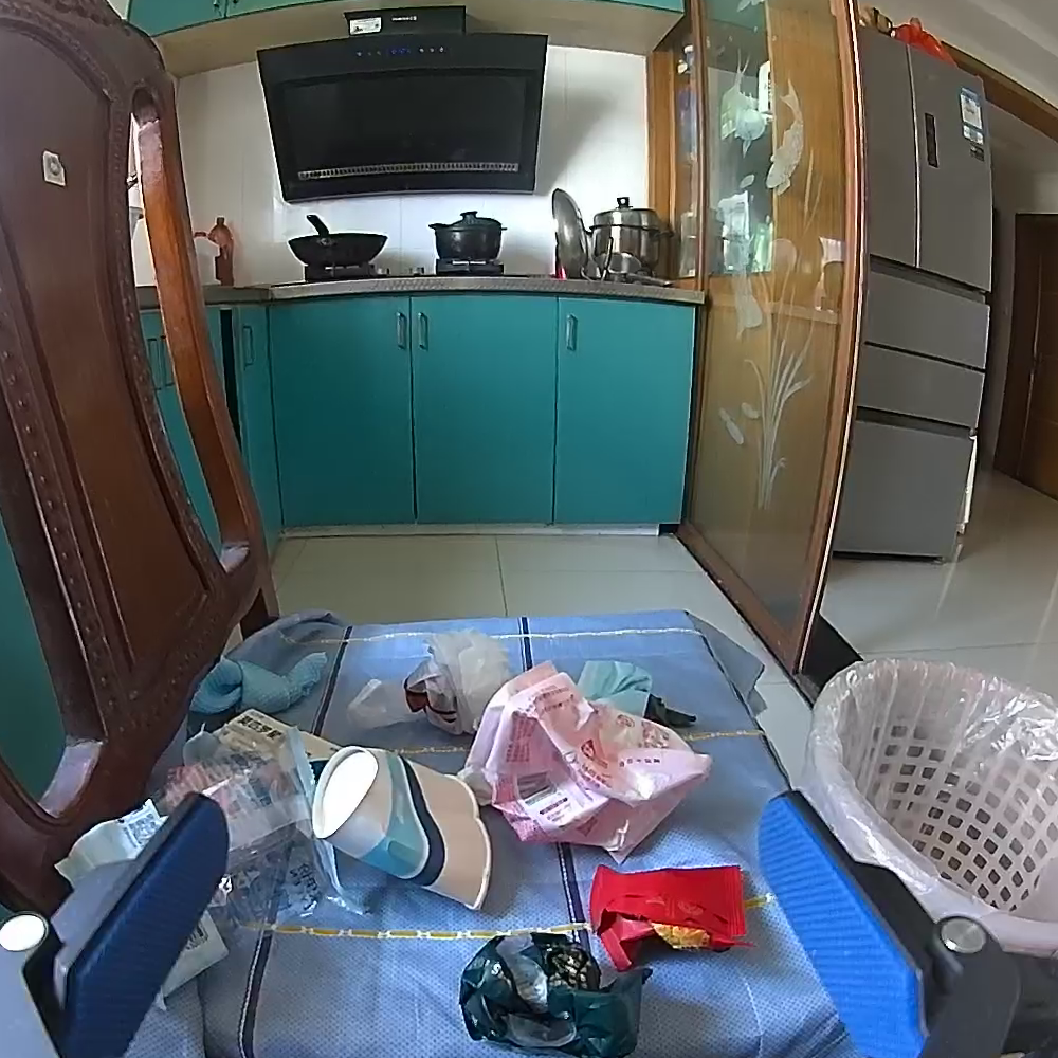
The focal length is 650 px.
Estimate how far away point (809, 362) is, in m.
1.170
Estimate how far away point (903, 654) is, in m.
1.419
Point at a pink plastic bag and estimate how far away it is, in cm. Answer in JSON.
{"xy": [581, 767], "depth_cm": 33.4}
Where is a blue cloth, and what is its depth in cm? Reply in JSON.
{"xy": [412, 1037], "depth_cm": 25.8}
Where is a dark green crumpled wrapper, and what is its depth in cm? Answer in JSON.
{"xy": [544, 1007], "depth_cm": 23.8}
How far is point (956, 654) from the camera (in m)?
1.414
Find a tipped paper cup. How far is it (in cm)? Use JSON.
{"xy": [401, 825], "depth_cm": 30.8}
